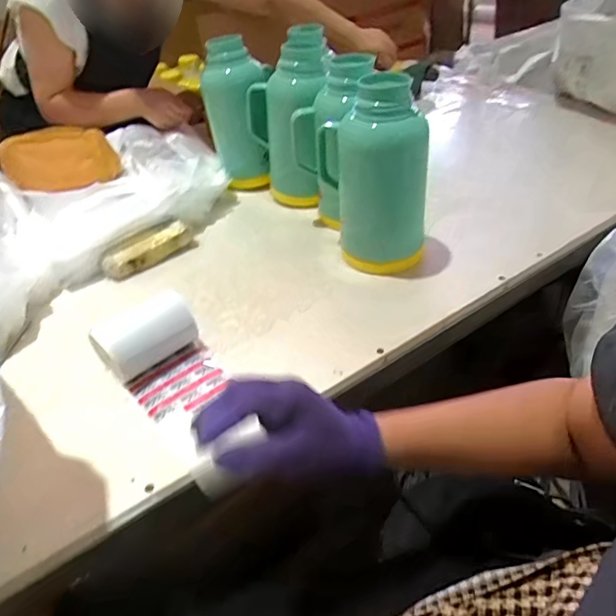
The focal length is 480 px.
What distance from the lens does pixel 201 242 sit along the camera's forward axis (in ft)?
2.750

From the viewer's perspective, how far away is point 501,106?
3.925 ft

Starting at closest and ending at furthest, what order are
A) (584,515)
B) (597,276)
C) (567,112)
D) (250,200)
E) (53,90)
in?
(584,515), (597,276), (250,200), (53,90), (567,112)

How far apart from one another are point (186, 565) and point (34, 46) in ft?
3.317

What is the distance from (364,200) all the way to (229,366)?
0.307 m

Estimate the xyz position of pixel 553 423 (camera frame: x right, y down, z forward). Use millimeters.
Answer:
(212, 100, 417)

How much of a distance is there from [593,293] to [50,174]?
3.181 ft

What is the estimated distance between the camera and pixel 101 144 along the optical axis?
89.5 centimetres

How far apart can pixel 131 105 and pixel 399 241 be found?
673 mm

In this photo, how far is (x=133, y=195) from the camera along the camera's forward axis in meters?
0.859

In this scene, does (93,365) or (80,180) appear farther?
(80,180)

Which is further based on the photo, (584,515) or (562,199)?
(562,199)

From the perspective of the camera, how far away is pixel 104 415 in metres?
0.577

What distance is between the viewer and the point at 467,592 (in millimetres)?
422

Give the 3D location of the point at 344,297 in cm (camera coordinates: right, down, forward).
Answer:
(5.3, -1.6, 71.2)

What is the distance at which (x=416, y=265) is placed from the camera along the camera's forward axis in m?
0.737

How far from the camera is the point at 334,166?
2.401ft

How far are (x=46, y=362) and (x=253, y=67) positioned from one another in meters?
0.586

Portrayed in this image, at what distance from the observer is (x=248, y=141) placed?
34.61 inches

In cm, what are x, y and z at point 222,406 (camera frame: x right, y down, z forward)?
(-6.7, 7.8, 38.1)

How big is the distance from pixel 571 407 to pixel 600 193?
0.849m

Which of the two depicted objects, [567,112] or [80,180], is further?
[567,112]

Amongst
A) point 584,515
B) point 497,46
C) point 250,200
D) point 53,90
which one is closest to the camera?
point 584,515
